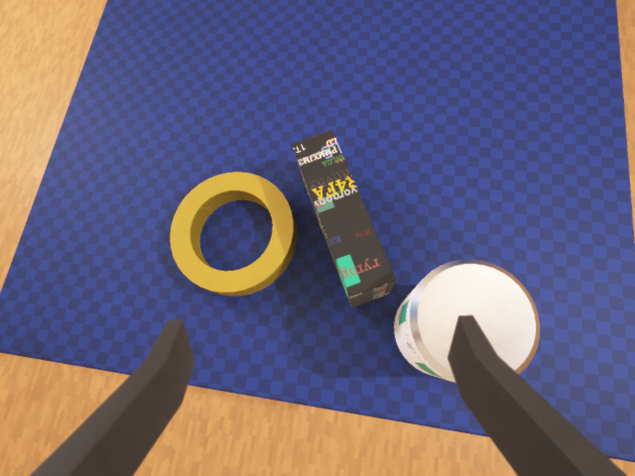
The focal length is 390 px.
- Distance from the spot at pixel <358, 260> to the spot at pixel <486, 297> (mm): 90
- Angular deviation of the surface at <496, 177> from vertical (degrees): 90
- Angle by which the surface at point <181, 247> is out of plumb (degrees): 90
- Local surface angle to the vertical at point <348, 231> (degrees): 90
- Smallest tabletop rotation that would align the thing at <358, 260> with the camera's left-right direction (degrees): 70
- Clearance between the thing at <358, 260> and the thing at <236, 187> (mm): 20
